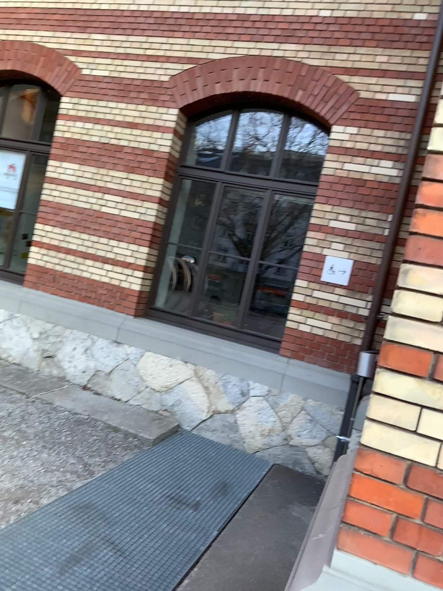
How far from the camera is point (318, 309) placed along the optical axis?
4.80 meters

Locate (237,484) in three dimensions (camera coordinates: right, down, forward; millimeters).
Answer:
(136, 1579, 3957)

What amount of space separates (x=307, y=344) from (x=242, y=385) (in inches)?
30.0

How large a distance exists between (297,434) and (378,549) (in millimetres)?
3581

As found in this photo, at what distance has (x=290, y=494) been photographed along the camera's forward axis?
391 cm

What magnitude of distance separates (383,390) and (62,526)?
2399 millimetres

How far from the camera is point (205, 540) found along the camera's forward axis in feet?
9.98

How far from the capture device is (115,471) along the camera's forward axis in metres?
3.75

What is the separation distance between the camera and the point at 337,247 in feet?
15.6

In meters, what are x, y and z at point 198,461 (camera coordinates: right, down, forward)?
(-0.19, 1.50, 4.26)

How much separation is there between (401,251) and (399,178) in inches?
27.6

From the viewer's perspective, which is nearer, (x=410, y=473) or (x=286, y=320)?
(x=410, y=473)

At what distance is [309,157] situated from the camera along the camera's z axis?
16.1ft

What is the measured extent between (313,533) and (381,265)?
345cm

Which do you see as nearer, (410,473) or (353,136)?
(410,473)

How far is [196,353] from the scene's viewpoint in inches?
195

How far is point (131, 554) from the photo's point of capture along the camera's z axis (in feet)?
9.00

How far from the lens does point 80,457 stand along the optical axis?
3846 millimetres

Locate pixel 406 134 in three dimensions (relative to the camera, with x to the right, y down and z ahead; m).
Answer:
(1.74, -1.45, 4.59)

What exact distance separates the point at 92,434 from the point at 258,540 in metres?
1.83
